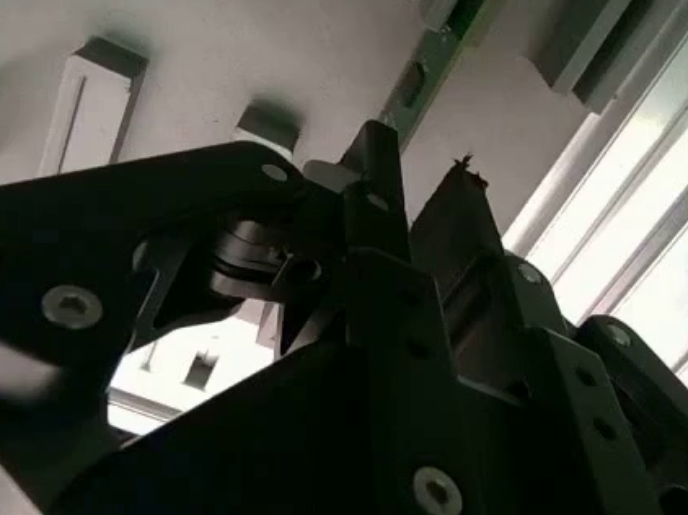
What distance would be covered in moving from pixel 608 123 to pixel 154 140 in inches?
5.42

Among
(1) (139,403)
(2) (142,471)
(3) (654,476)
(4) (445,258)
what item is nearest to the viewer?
(2) (142,471)

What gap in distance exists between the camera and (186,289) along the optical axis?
103 millimetres

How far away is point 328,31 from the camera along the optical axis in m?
0.172

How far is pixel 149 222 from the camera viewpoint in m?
0.087

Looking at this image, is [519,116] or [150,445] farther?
[519,116]

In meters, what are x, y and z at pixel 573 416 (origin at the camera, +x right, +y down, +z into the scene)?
(0.029, 0.020, 0.081)

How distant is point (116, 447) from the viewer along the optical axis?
7.0cm

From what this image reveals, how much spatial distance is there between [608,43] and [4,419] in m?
0.149

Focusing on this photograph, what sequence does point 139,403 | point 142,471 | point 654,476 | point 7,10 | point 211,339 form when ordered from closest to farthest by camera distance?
1. point 142,471
2. point 654,476
3. point 7,10
4. point 211,339
5. point 139,403

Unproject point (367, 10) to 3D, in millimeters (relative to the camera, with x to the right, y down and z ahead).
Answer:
(6, -66, 168)

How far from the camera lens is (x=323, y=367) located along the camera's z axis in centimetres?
8.3

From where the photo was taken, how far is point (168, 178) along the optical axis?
3.81 inches

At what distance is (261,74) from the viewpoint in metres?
0.180

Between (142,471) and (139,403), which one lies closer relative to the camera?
(142,471)

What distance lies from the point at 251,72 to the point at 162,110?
30 millimetres

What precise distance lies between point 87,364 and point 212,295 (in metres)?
0.040

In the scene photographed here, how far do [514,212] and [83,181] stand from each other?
144mm

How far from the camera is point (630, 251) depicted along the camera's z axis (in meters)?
0.216

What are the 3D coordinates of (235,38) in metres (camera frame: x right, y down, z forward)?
(-0.030, -0.060, 0.175)

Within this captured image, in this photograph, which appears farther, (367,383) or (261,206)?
(261,206)

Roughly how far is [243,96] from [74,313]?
0.125 meters

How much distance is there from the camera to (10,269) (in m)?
0.071
